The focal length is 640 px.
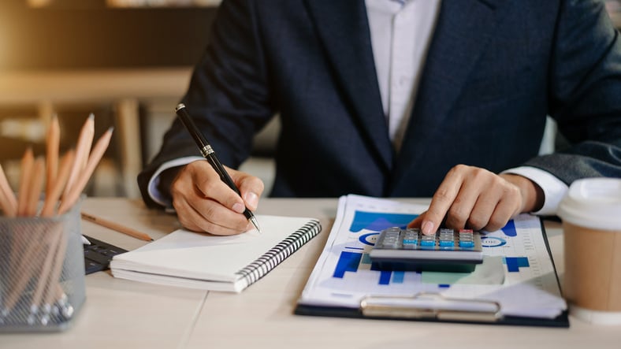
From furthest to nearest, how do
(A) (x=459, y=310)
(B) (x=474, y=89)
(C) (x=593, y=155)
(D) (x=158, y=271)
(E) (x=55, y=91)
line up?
(E) (x=55, y=91), (B) (x=474, y=89), (C) (x=593, y=155), (D) (x=158, y=271), (A) (x=459, y=310)

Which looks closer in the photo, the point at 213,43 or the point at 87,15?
the point at 213,43

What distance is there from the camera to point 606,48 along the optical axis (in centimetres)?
116

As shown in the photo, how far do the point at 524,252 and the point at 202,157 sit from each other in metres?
0.53

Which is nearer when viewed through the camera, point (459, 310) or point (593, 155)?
point (459, 310)

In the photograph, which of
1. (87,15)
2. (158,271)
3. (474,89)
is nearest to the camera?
(158,271)

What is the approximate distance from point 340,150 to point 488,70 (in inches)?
12.4

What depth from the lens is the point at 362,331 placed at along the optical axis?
0.62 m

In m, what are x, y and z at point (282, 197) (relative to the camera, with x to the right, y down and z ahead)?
(-0.06, 0.05, 1.40)

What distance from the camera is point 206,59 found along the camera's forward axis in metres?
1.32

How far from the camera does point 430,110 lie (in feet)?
3.92

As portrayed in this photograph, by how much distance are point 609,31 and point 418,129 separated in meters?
0.38

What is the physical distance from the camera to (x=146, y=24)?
3.45m

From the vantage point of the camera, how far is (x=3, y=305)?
62 centimetres

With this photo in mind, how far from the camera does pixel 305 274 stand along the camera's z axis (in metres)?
0.76

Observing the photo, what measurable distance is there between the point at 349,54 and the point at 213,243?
0.54 metres

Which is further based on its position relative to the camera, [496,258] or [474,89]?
[474,89]

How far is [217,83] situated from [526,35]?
0.60m

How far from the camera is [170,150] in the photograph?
1102 mm

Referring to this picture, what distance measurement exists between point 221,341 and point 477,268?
0.30 m

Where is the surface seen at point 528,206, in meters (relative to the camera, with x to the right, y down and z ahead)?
(0.31, 0.05, 0.92)

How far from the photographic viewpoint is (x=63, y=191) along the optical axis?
645mm

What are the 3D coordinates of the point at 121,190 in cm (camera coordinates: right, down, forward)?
(-96, 8, 327)
